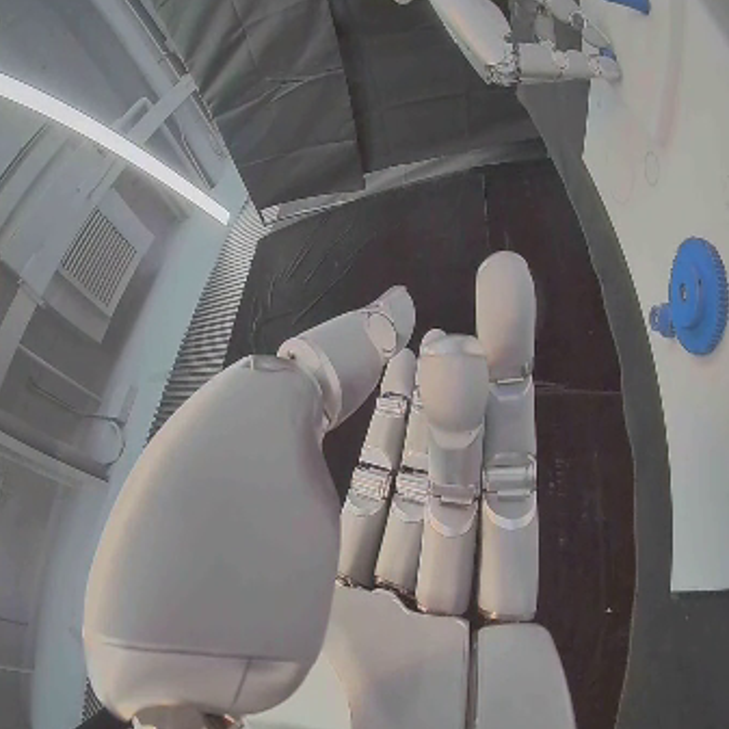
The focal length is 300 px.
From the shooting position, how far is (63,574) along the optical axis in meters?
0.820

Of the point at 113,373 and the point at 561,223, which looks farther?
the point at 113,373

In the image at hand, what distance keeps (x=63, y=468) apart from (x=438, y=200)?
6.550 ft

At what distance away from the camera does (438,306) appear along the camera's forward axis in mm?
869

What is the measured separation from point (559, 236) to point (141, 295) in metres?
2.217

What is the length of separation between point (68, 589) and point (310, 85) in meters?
2.191

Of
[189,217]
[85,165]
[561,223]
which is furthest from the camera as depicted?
[189,217]

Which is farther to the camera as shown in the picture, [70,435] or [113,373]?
[113,373]

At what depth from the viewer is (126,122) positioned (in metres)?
1.328

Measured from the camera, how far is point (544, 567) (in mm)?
557

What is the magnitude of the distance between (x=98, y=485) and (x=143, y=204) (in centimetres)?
154.8

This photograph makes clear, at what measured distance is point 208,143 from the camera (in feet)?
7.176

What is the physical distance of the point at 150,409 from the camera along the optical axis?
1.182 meters

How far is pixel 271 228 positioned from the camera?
4.580 feet

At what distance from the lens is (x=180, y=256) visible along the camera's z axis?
1.692 metres

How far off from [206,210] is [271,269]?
0.757 meters

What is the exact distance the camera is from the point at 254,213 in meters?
1.567

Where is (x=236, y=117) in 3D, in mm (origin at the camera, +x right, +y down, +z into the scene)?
(-484, -841, 1001)

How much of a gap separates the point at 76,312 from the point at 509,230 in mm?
2165

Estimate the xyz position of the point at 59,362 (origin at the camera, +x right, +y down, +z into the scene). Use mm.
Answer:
(-1710, -83, 1082)

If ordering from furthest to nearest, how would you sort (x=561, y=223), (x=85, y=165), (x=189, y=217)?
(x=189, y=217) > (x=85, y=165) > (x=561, y=223)

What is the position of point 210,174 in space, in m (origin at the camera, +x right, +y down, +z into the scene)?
(-1.309, -1.428, 2.233)
